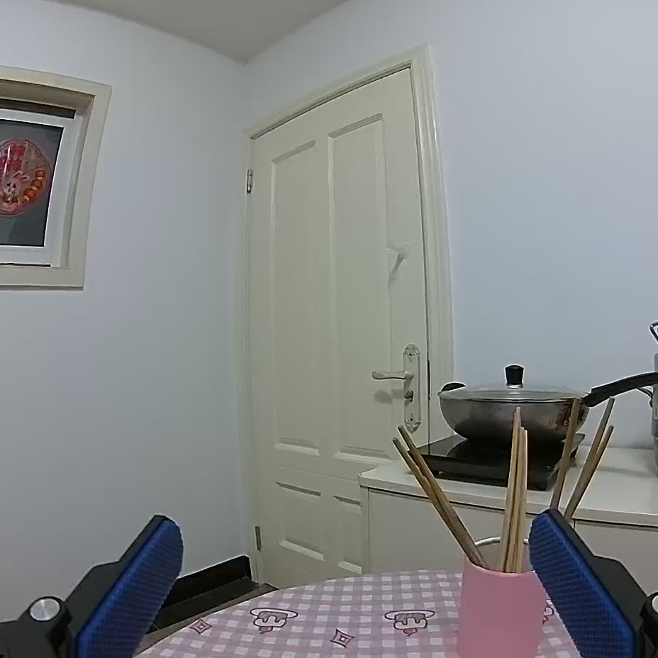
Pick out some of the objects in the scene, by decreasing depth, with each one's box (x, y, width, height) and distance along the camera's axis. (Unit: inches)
white door: [248, 69, 182, 518]; 57.1 in
black induction cooker: [420, 433, 164, 58]; 29.7 in
wooden chopstick: [393, 426, 95, 142]; 13.1 in

